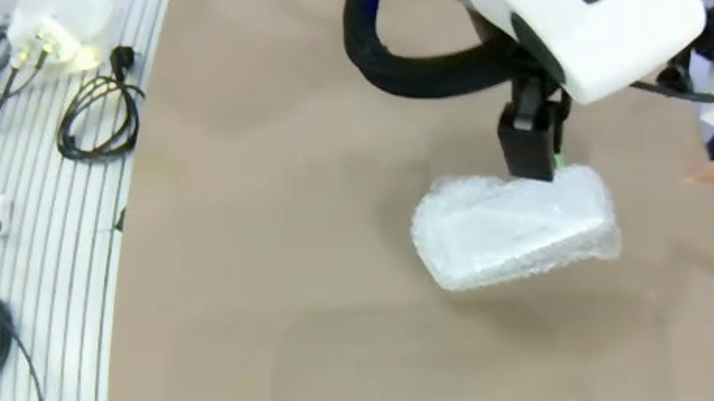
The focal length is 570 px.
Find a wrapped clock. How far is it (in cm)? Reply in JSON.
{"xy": [515, 227], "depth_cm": 40.9}
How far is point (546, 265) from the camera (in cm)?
43.3
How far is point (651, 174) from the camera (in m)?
0.49
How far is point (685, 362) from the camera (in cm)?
43.6
